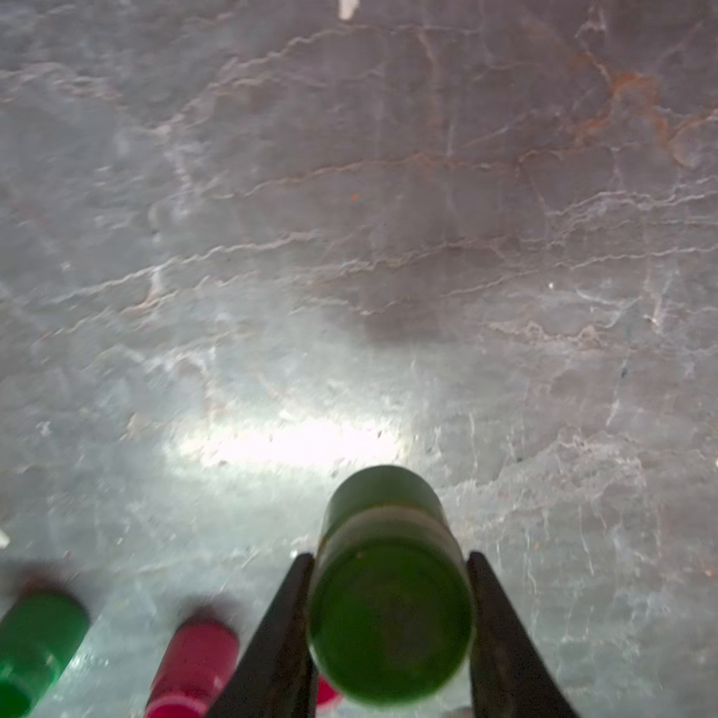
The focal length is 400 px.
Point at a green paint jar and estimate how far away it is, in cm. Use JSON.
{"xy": [390, 599], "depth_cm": 7.7}
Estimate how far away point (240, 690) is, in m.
0.06
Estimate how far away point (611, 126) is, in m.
0.14
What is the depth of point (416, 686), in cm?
7.8
